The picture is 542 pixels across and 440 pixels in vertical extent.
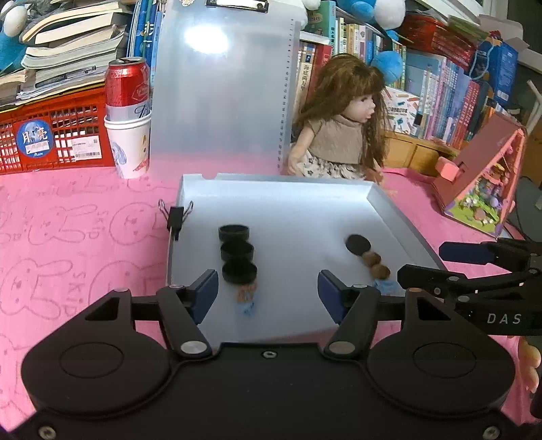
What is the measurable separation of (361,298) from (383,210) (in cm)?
30.8

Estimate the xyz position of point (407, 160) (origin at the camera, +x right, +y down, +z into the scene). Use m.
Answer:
(0.330, -0.126, 0.532)

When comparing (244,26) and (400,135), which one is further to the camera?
(400,135)

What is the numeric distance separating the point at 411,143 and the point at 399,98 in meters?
0.115

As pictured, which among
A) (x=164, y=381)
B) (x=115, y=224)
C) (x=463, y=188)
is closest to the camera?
(x=164, y=381)

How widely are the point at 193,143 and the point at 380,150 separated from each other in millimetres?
319

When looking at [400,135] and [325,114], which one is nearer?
[325,114]

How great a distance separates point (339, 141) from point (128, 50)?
381 millimetres

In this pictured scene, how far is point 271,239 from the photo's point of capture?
28.8cm

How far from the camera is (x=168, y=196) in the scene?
0.327 metres

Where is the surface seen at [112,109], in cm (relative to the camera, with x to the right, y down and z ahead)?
(-21.2, -14.0, 27.2)

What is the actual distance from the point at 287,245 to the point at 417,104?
0.458 m

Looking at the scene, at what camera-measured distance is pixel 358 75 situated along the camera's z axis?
319 millimetres

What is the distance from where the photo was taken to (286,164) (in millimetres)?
399

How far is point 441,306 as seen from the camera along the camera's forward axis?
0.236 ft

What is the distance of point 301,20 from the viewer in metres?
0.334

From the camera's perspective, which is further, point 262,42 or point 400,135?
point 400,135

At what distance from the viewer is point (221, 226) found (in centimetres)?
28.9

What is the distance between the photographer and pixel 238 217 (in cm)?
30.6

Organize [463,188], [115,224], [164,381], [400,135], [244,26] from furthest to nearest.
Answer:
[400,135], [463,188], [244,26], [115,224], [164,381]

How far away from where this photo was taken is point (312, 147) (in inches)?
16.44

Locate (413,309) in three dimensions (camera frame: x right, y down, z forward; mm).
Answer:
(50, 33, 72)

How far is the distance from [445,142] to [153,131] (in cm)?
72.7
